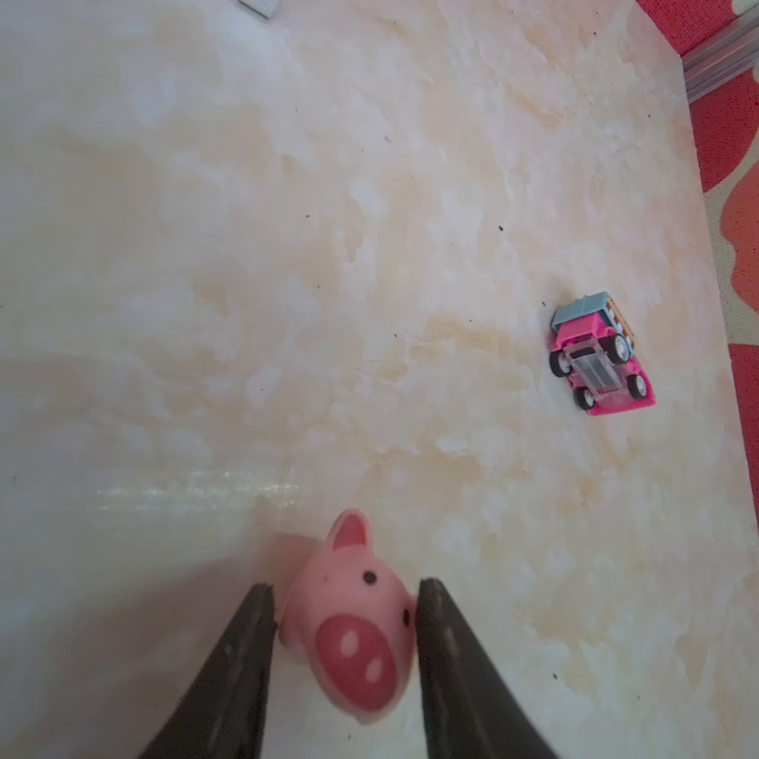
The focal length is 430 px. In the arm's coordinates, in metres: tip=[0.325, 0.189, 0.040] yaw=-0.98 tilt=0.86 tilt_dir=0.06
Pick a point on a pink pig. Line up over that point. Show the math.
Pink pig: at (348, 612)
Spot straight below the gripper: (338, 602)
Offset right in the image ≈ -0.002 m
Offset up in the image ≈ 0.000 m
Image right, in the arm's axes = (cos(yaw), sin(yaw)) = (cos(-0.98), sin(-0.98)) = (0.557, -0.830)
Image up, in the arm's axes = (-sin(yaw), cos(yaw)) = (0.830, 0.557)
Move = offset right · image right + offset up · image up = -0.002 · (0.557, -0.830) + 0.000 · (0.830, 0.557) = (-0.001, 0.002) m
Target = tip + move = (0.325, 0.189) + (-0.001, 0.002) = (0.324, 0.191) m
Distance to move = √((-0.001)² + 0.002²) = 0.002 m
Lined up already (within 0.02 m)? 0.002 < 0.02, so yes
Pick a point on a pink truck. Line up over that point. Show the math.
Pink truck: at (592, 357)
Spot straight below the gripper: (338, 602)
Offset right in the image ≈ 0.144 m
Offset up in the image ≈ 0.074 m
Image right, in the arm's axes = (cos(yaw), sin(yaw)) = (cos(-0.98), sin(-0.98)) = (0.557, -0.830)
Image up, in the arm's axes = (-sin(yaw), cos(yaw)) = (0.830, 0.557)
Move = offset right · image right + offset up · image up = 0.144 · (0.557, -0.830) + 0.074 · (0.830, 0.557) = (0.142, -0.078) m
Target = tip + move = (0.325, 0.189) + (0.142, -0.078) = (0.467, 0.111) m
Distance to move = √(0.142² + (-0.078)²) = 0.162 m
Lined up already (within 0.02 m)? 0.162 ≥ 0.02, so no
